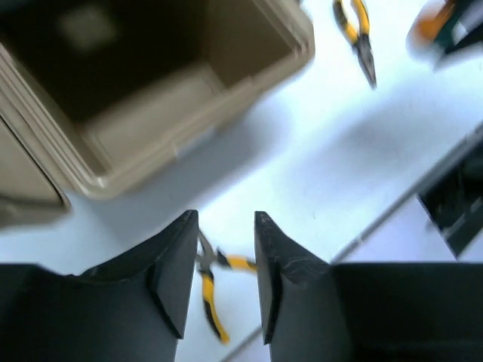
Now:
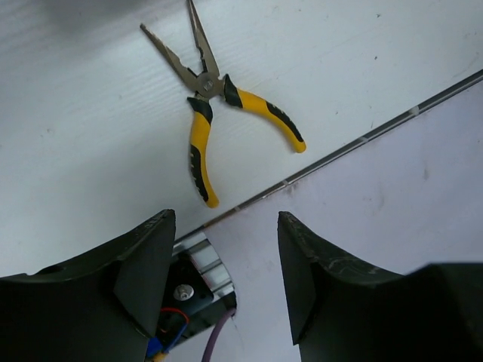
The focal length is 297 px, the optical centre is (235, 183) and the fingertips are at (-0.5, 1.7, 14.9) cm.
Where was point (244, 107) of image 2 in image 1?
[232, 265]
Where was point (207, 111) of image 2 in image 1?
[209, 273]
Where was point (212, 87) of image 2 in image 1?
[209, 257]
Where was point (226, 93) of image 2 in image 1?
[219, 258]
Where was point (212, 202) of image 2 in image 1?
[224, 339]
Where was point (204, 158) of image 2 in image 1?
[214, 307]
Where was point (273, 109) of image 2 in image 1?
[251, 262]
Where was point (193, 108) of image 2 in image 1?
[201, 274]
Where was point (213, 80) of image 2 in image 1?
[209, 253]
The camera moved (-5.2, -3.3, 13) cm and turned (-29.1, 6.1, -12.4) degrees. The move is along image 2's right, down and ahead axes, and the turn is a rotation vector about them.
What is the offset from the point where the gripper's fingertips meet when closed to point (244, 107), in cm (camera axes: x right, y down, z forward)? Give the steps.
Match in image 1: (232, 265)
Lens distortion: small
Corrected for the turn = (232, 265) rotated by (29.1, -6.1, 12.4) degrees = (199, 106)
Shift in x = 199 - 244 = -45 px
Pixels from centre = 199 - 235 = -36 px
Depth = (focal length * move right - pixels from centre * move ahead) / shift = (297 * (-5.2) - (-36) * 13) / (-45) = (-1544.4 - (-468)) / (-45) = -1076.4 / (-45) = 23.9 cm
Right of the camera = (x - centre x) * depth / focal length = (244 - 235) * 23.9 / 297 = 0.7 cm
Down from the camera = (y - centre y) * depth / focal length = (107 - 183) * 23.9 / 297 = -6.1 cm
From the fingertips = (right, down, depth) - fingertips = (0.7, -6.1, 23.9) - (-0.5, 1.7, 14.9) = (1.2, -7.8, 9.0) cm
Between the fingers? no
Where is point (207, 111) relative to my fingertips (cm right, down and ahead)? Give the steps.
Match in image 1: (209, 273)
Lens distortion: small
Corrected for the turn = (209, 273) rotated by (29.1, -6.1, 12.4) degrees = (175, 108)
Shift in x = 175 - 207 = -32 px
Pixels from centre = 175 - 235 = -60 px
Depth = (focal length * move right - pixels from centre * move ahead) / shift = (297 * (-5.2) - (-60) * 13) / (-32) = (-1544.4 - (-780)) / (-32) = -764.4 / (-32) = 23.9 cm
Right of the camera = (x - centre x) * depth / focal length = (207 - 235) * 23.9 / 297 = -2.3 cm
Down from the camera = (y - centre y) * depth / focal length = (111 - 183) * 23.9 / 297 = -5.8 cm
From the fingertips = (right, down, depth) - fingertips = (-2.3, -5.8, 23.9) - (-0.5, 1.7, 14.9) = (-1.8, -7.5, 9.0) cm
Between the fingers? no
